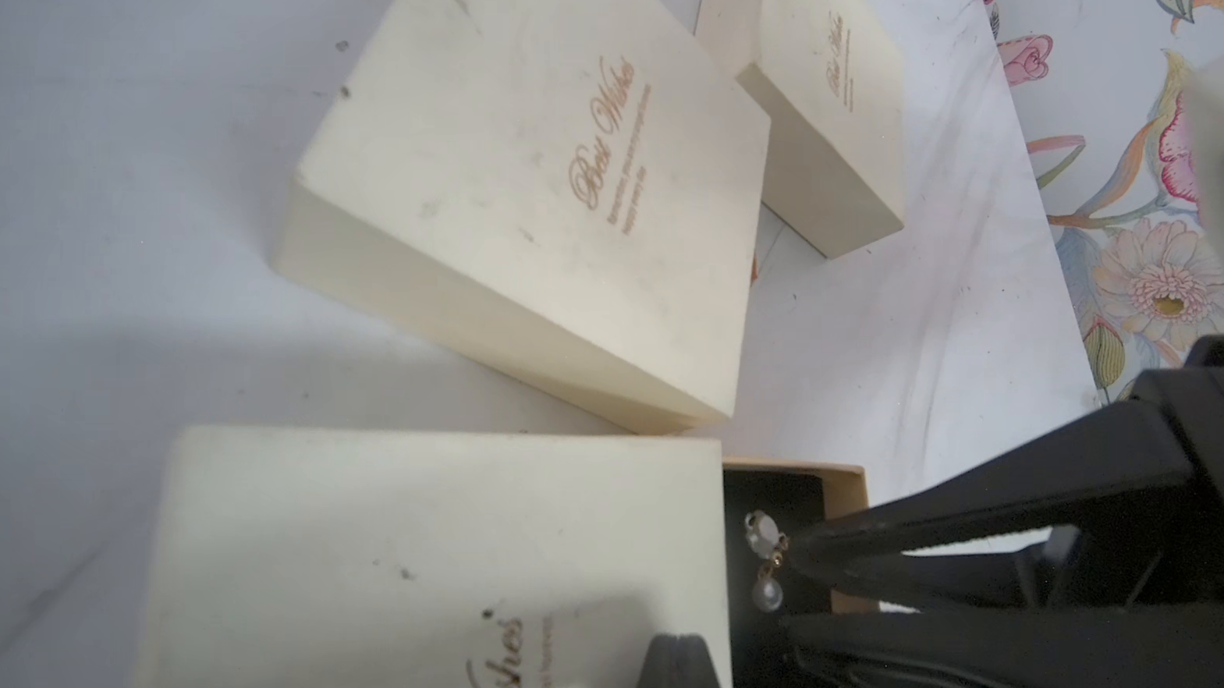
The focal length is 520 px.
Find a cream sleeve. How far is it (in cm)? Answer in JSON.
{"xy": [390, 605], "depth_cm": 6.8}
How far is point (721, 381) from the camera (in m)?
0.121
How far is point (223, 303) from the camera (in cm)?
9.3
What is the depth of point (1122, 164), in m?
0.533
